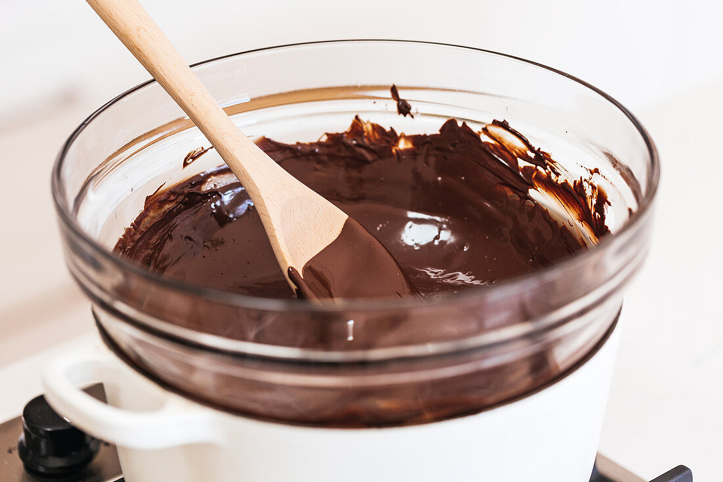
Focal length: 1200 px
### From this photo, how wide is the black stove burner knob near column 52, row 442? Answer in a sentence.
The black stove burner knob near column 52, row 442 is roughly 3.7 centimeters across.

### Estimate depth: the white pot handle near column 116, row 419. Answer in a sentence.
The depth of the white pot handle near column 116, row 419 is 42.1 centimeters.

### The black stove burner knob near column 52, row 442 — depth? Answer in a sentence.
Seen from the camera, the black stove burner knob near column 52, row 442 lies at a depth of 55.1 centimeters.

